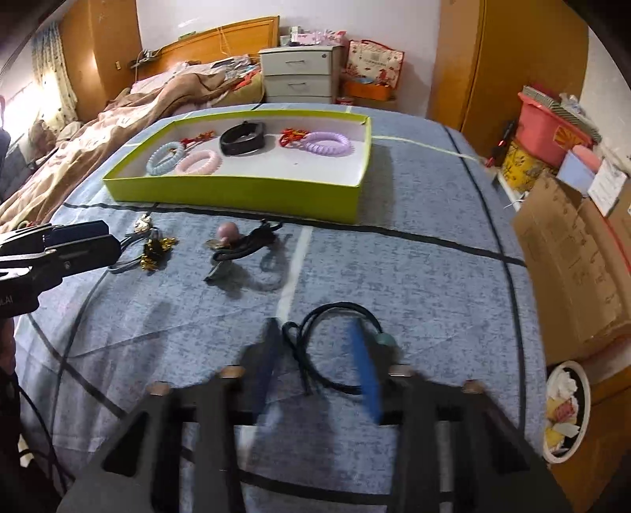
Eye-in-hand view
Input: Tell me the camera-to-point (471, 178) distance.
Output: 21.3 cm
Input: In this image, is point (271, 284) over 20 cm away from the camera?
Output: no
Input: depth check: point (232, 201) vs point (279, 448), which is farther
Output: point (232, 201)
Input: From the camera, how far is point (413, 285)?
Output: 13.9 cm
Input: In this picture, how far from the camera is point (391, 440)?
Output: 8.8 cm
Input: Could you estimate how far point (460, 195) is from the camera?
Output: 19.3 cm
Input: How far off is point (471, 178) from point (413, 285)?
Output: 17.1 cm
